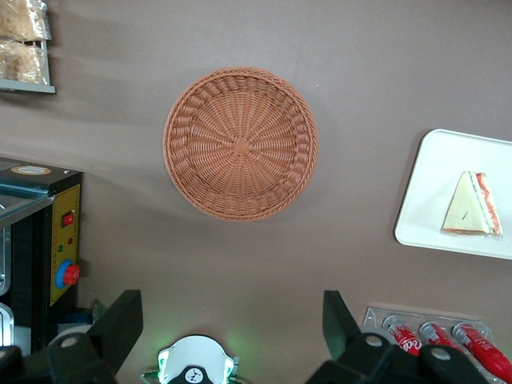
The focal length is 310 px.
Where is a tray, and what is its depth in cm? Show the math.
Pixel: (449, 154)
Edges: (452, 250), (468, 135)
Size in the image = √((468 - 452)² + (250 - 135)²) = 116 px
Physical size ≈ 26.9 cm
Distance from the camera = focal length × physical size / size in the image = 310 × 26.9 / 116 = 71.9 cm
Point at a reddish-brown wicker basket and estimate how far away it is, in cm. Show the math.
Pixel: (241, 143)
Edges: (163, 144), (317, 144)
Size in the image = 317 - 163 = 154 px
Physical size ≈ 29.1 cm
Distance from the camera = focal length × physical size / size in the image = 310 × 29.1 / 154 = 58.6 cm
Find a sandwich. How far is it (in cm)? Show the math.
Pixel: (472, 215)
Edges: (471, 171), (471, 234)
Size in the image = 234 - 171 = 63 px
Physical size ≈ 14.1 cm
Distance from the camera = focal length × physical size / size in the image = 310 × 14.1 / 63 = 69.4 cm
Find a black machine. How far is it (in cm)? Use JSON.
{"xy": [40, 195], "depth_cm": 52.5}
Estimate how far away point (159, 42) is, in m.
0.584
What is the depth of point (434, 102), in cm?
63.7
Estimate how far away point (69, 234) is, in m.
0.625
